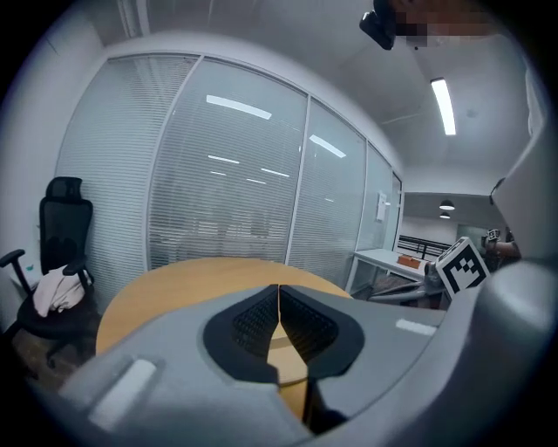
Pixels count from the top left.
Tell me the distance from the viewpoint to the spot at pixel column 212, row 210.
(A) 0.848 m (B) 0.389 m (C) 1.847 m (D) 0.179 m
A
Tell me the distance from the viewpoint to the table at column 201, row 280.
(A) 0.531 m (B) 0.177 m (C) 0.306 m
A
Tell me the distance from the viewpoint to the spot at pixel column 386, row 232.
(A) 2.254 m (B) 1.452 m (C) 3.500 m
A
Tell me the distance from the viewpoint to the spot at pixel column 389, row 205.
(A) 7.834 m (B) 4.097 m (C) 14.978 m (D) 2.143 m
D
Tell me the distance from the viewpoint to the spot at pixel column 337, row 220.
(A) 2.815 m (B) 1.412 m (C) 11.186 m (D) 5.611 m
B
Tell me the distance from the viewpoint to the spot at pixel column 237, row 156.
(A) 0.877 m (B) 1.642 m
A
